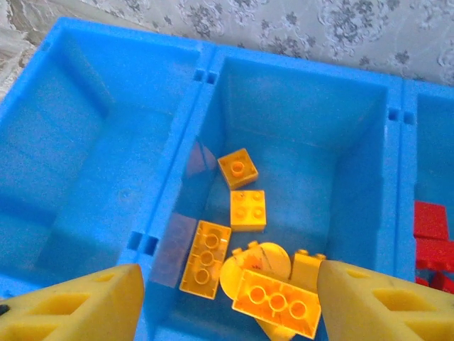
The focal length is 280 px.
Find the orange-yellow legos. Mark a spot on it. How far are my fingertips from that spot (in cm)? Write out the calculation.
Where the fingertips would meet: pixel (231, 275), depth ~ 9.3 cm
Orange-yellow legos: pixel (241, 214), depth ~ 25.0 cm
Ahead = object depth - fingertip depth = 25.0 - 9.3 = 15.7 cm
Right of the fingertips ~ 1.1 cm
Down from the fingertips ~ 0.4 cm
Straight-line distance = sqrt(ahead**2 + right**2 + down**2) = sqrt(15.7**2 + 1.1**2 + 0.4**2) = 15.7 cm
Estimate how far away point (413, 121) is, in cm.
20.3
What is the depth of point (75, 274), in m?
0.271
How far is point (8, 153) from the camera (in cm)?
22.5
